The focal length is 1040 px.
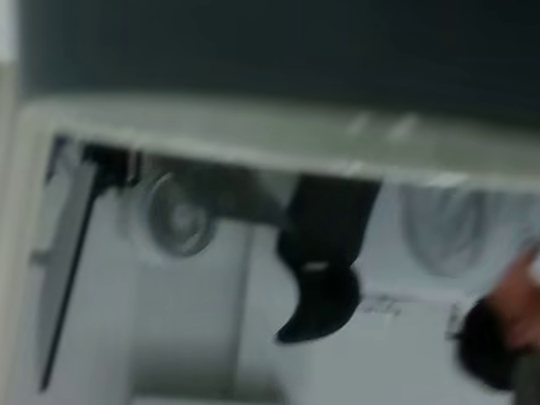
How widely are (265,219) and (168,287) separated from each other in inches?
44.99

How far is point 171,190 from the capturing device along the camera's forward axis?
263.3 centimetres

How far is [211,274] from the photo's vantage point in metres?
2.887

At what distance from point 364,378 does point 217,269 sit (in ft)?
1.673

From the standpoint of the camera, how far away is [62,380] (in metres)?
2.892

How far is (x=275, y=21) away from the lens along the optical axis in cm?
10.8

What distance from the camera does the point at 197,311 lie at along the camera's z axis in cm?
289.7

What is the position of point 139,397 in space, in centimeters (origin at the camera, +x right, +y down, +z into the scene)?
(-36.2, 53.8, 289.8)

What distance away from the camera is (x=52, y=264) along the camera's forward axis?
1.831 meters

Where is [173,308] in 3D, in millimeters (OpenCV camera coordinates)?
(-268, 294, 2890)

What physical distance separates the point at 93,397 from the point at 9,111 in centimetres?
218.6

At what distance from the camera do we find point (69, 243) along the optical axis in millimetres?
1752

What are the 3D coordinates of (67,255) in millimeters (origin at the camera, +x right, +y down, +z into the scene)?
(-340, 89, 1741)

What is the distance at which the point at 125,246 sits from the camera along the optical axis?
2.860 metres

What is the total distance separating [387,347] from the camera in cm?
293.3
